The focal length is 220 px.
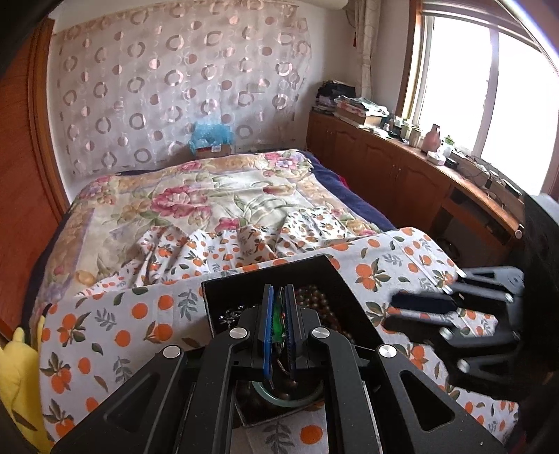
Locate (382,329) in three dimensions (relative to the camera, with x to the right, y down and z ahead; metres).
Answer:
(0.123, 0.109, 0.218)

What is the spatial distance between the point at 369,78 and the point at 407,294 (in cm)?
214.2

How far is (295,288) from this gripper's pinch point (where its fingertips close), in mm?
101

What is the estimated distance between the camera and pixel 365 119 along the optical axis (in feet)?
4.512

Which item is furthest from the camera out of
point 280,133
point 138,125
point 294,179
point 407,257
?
point 280,133

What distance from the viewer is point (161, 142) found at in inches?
59.70

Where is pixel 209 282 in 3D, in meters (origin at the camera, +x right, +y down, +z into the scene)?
(-0.061, 0.040, 0.181)

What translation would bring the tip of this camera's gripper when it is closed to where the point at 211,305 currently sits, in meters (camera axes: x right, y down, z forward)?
(-0.063, 0.029, 0.059)

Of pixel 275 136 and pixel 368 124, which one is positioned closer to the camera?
pixel 368 124

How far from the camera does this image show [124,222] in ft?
2.422

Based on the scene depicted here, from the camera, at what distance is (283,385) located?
0.515 ft

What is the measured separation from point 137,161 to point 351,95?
2054 mm

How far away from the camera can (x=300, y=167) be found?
4.038 feet

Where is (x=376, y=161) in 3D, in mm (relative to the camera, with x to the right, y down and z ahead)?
(716, -561, 1398)

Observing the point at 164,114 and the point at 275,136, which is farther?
the point at 275,136

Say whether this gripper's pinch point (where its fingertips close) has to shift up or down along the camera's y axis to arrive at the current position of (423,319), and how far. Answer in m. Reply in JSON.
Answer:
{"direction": "down", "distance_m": 0.018}

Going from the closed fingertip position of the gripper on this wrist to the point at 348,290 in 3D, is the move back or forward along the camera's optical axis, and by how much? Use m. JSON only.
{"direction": "forward", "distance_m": 0.059}

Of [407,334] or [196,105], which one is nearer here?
[407,334]

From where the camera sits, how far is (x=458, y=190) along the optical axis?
0.878 m

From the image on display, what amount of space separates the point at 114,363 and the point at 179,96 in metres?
1.871

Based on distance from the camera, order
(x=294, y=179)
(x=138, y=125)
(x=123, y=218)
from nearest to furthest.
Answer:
(x=123, y=218) < (x=294, y=179) < (x=138, y=125)

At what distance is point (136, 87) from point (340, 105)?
1.704m

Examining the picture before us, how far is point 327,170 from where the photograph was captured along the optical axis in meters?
1.248

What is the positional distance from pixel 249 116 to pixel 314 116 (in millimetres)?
646

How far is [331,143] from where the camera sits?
5.844 feet

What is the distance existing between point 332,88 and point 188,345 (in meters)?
2.134

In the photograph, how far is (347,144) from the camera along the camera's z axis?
1.613 m
